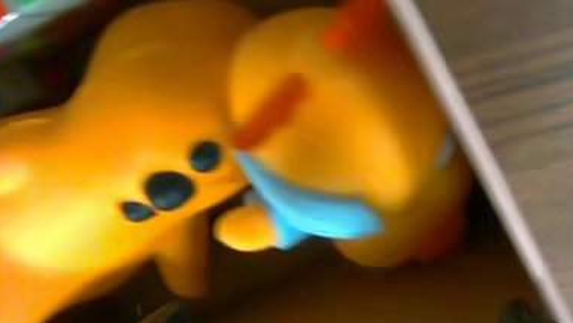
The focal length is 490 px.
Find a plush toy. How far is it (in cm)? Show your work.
Position in the image: (350, 156)
Edges: (231, 111), (447, 132)
Apparent size = √((447 - 231)² + (132 - 111)²) = 217 px
Real size ≈ 5.6 cm
Distance from the camera = focal length × real size / apparent size = 490 × 5.6 / 217 = 12.6 cm
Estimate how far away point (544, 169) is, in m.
0.186
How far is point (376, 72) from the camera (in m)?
0.117
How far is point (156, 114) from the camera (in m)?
0.129
